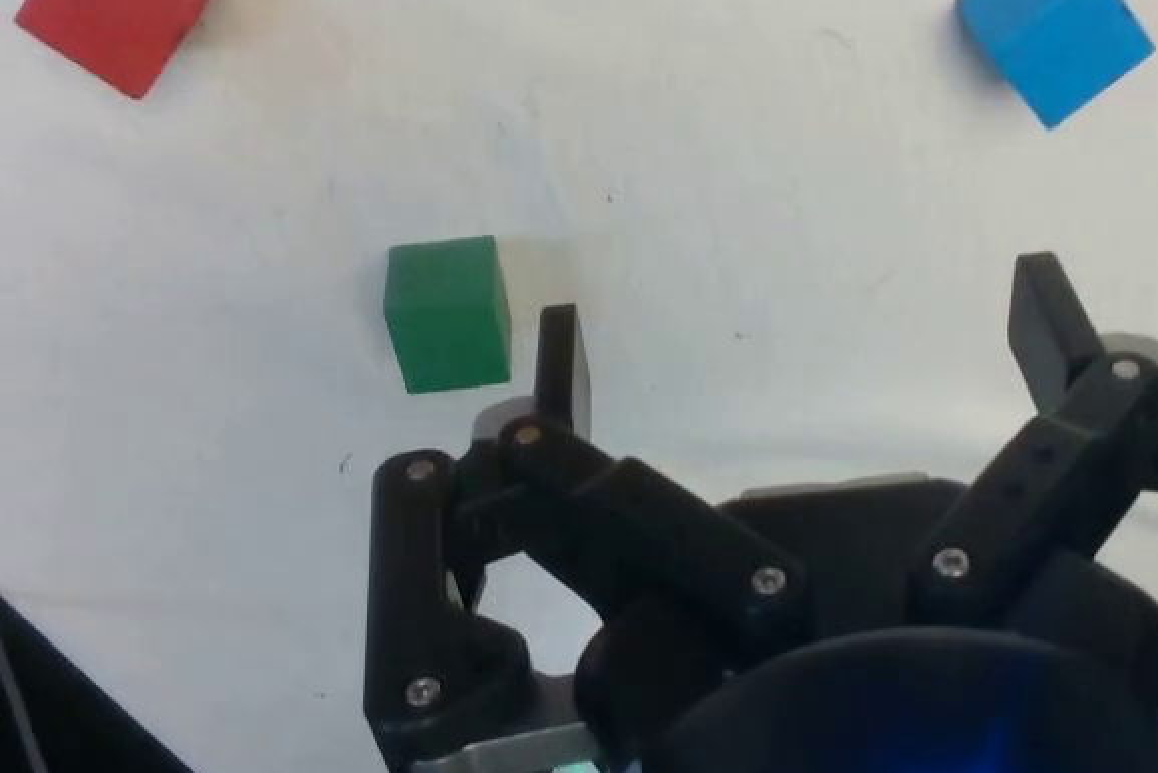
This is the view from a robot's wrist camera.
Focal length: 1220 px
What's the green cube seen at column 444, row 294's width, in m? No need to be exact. 0.05
